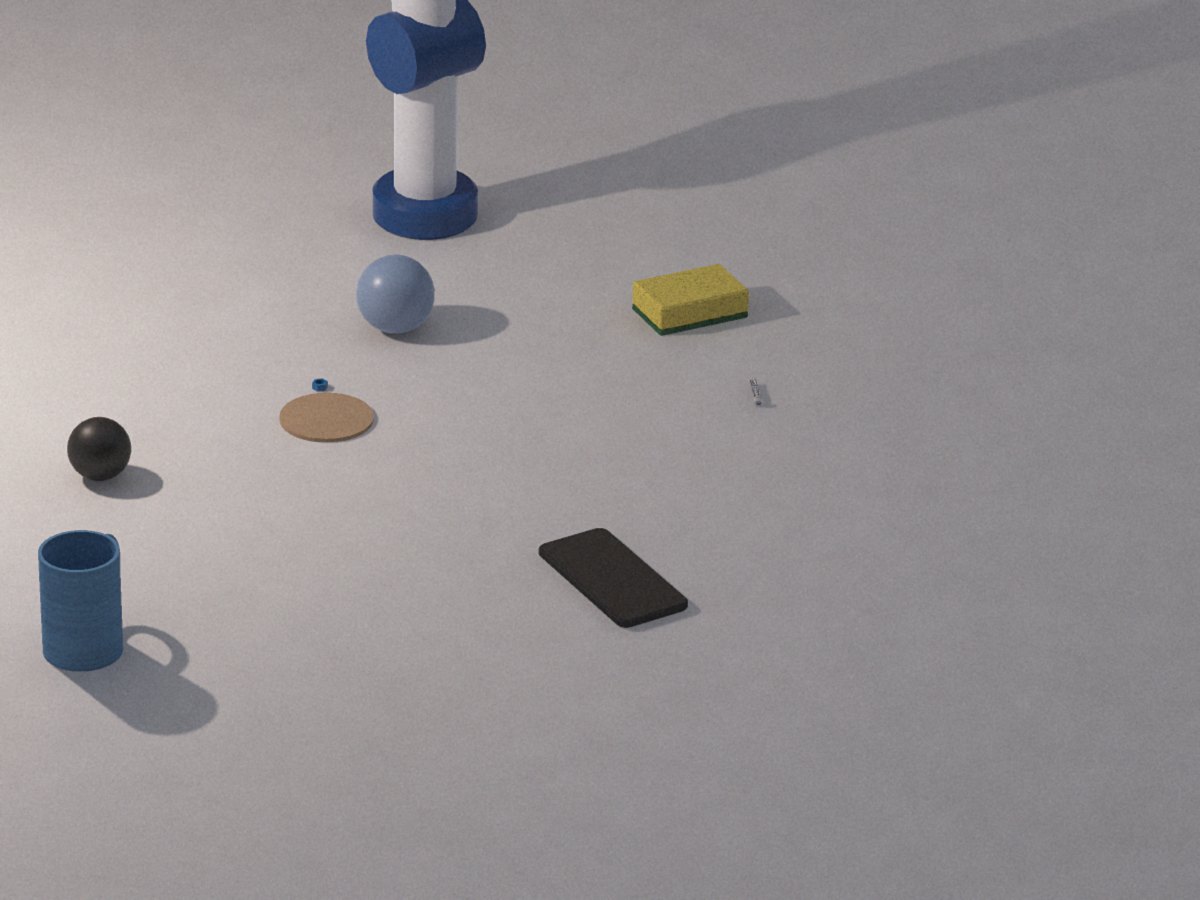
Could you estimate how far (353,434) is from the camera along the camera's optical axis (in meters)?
3.822

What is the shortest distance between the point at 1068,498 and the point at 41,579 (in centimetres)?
92.7

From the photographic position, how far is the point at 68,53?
4527mm

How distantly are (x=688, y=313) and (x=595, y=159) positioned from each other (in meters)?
0.377

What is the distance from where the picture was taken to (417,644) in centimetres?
352.7

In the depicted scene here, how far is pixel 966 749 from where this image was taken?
3.411 m

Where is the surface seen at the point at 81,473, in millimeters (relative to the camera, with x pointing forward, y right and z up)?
(3728, -456, -21)

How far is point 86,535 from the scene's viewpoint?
3.487 metres

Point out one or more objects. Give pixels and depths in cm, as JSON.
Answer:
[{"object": "coaster", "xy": [326, 417], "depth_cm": 384.8}, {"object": "sponge", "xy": [690, 299], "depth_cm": 400.8}]

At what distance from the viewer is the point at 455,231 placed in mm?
4171

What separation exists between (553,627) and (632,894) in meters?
0.384

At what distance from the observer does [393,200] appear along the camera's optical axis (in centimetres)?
416.4

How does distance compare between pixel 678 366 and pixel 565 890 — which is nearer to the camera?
pixel 565 890

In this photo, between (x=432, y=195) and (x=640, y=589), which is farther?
(x=432, y=195)

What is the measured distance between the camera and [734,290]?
4026mm

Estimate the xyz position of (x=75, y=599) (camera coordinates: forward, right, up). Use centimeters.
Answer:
(344.3, -42.6, -12.2)

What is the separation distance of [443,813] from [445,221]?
0.986 metres

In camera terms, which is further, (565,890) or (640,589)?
(640,589)
